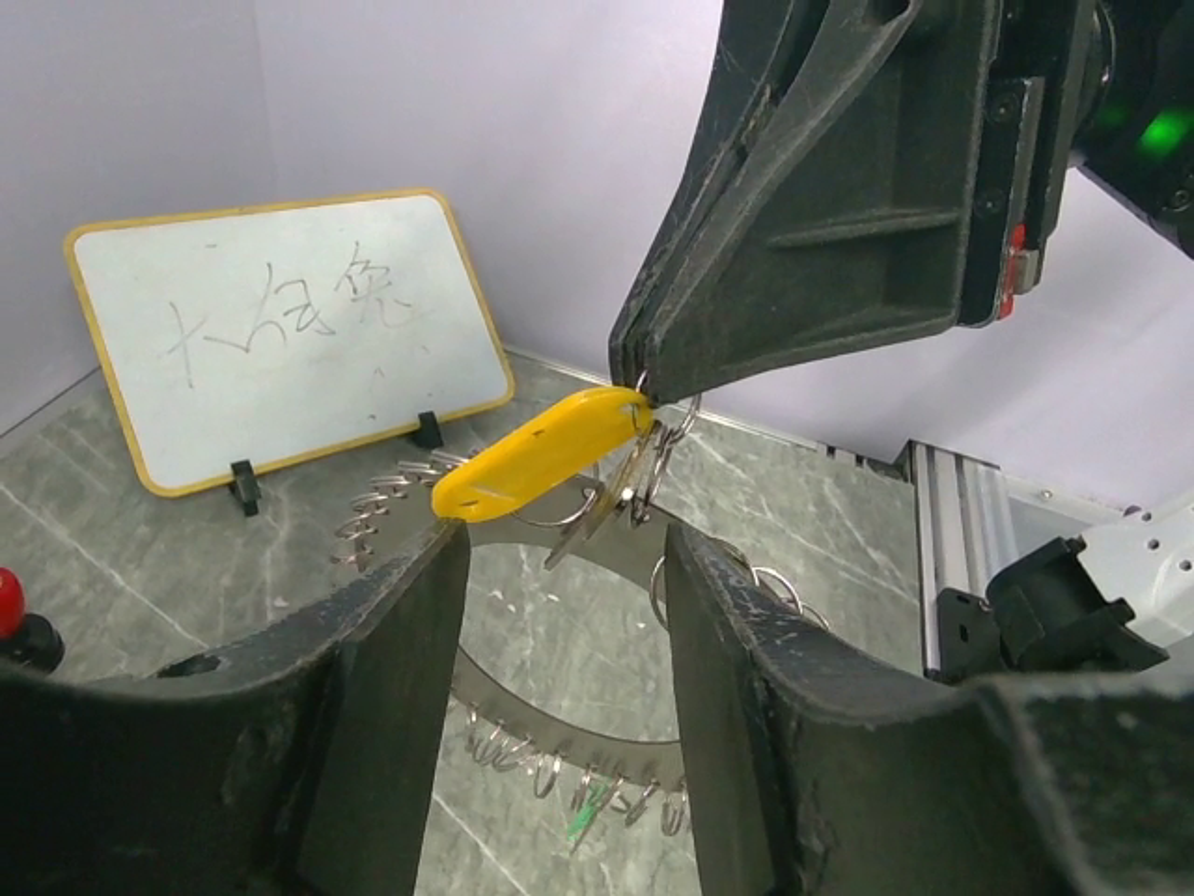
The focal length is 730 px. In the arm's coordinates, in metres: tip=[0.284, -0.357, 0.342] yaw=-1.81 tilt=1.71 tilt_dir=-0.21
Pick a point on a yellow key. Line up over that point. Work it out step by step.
Yellow key: pixel (579, 430)
Spot straight below the gripper: (601, 544)
Error right in the image ≈ -0.008 m
Error up in the image ≈ 0.000 m
Image right, in the arm's axes = (cos(yaw), sin(yaw)) = (cos(-1.81), sin(-1.81)) = (-0.237, -0.972)
Image up, in the arm's axes = (-sin(yaw), cos(yaw)) = (0.972, -0.237)
Move = error right × image right + error up × image up = -0.008 × (-0.237, -0.972) + 0.000 × (0.972, -0.237) = (0.002, 0.008) m
New position = tip + move = (0.284, -0.357) + (0.002, 0.008) = (0.286, -0.349) m
Length of the move = √(0.002² + 0.008²) = 0.008 m
Lined up before the move (within 0.02 m)? 0.008 < 0.02, so yes
